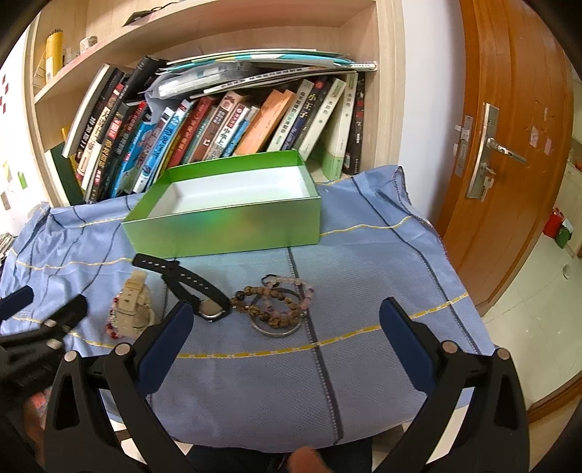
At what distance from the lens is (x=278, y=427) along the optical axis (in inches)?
5.20

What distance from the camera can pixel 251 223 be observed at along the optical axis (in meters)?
0.274

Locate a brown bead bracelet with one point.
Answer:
[270, 304]

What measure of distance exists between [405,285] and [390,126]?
268 mm

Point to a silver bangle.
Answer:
(276,330)

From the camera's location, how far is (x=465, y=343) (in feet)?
0.531

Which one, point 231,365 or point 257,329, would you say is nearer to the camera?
point 231,365

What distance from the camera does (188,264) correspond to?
28.7 cm

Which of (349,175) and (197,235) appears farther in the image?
(349,175)

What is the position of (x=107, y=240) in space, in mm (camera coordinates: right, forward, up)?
(-363, 344, -7)

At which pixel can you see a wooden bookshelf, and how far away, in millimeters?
(389, 91), 286 millimeters

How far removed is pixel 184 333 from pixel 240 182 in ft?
1.275

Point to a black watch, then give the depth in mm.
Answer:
[194, 287], 204 mm

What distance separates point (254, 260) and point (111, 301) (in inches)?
8.63

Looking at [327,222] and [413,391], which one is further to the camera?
[327,222]

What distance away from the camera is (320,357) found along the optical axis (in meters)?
0.182

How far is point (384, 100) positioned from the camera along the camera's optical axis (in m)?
0.302

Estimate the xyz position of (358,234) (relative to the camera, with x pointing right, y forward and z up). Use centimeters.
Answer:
(10.3, 31.5, 0.3)

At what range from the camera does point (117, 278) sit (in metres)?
0.267

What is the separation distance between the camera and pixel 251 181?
44.4 centimetres

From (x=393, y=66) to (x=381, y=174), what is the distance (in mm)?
199

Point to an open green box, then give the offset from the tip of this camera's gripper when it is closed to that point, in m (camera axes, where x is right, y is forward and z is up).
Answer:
[226,226], offset (-0.078, 0.143, 0.049)

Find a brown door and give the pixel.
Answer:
[517,109]
